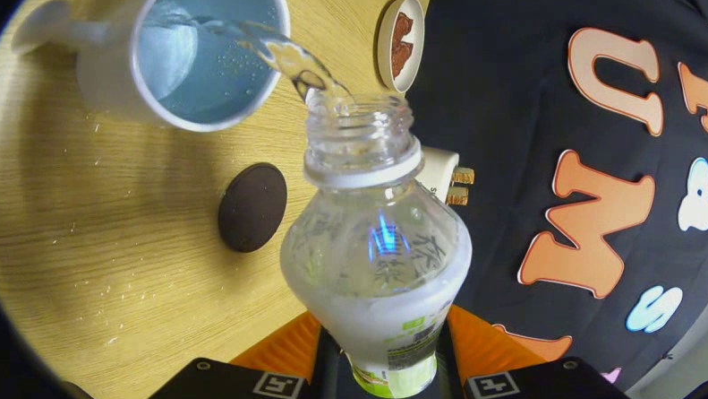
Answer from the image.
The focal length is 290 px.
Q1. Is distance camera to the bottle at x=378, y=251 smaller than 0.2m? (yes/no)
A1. yes

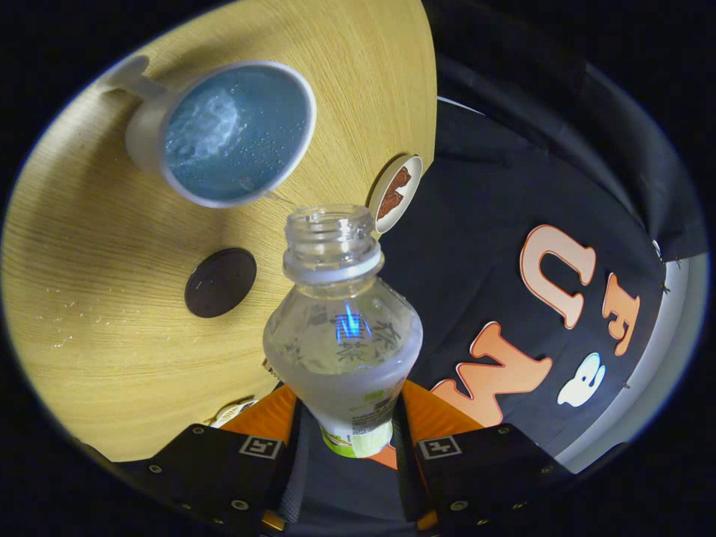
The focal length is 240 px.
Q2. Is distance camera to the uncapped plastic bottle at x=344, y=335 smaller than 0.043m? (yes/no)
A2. no

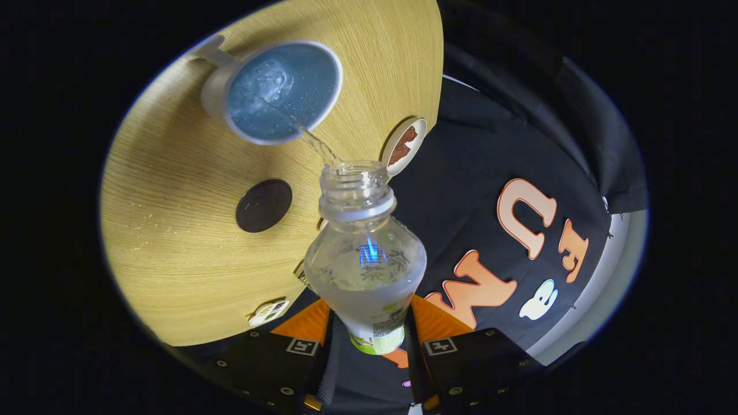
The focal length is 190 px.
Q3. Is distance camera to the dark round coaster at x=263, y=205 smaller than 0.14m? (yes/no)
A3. no

